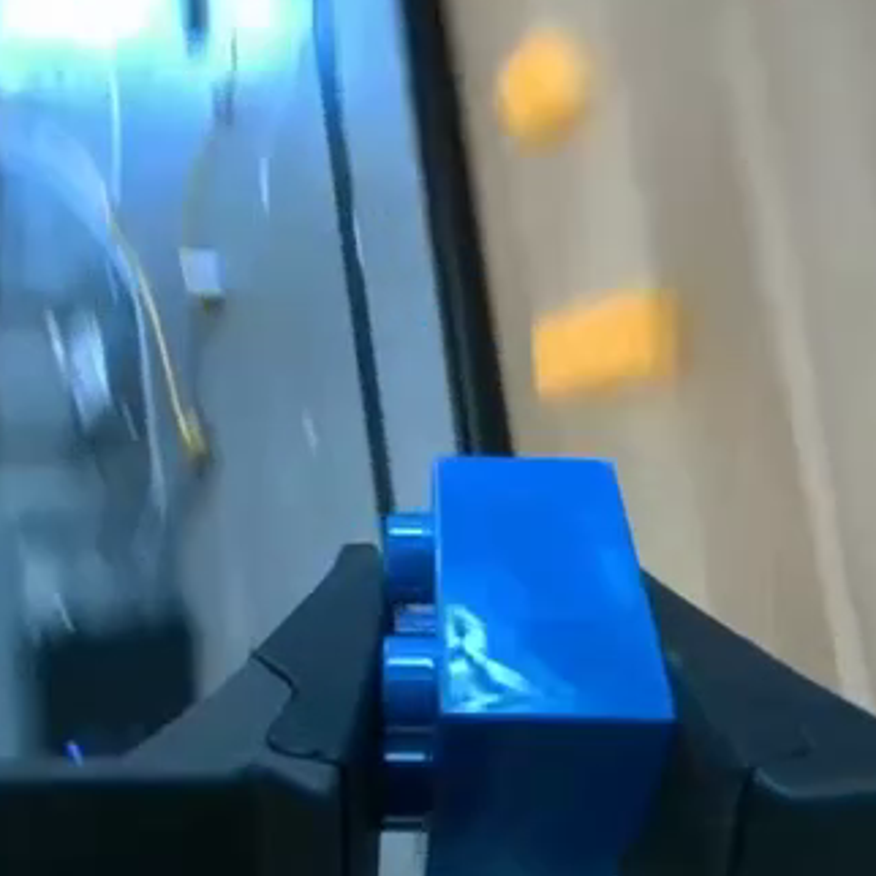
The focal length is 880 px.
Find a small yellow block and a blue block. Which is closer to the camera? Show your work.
Small yellow block: pixel (608, 338), depth ≈ 37.3 cm
Blue block: pixel (553, 705), depth ≈ 7.0 cm
Comparison: 7.0 < 37.3
Closer: blue block
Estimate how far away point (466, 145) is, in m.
0.476
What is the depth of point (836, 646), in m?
0.312
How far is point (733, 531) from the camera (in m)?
0.346
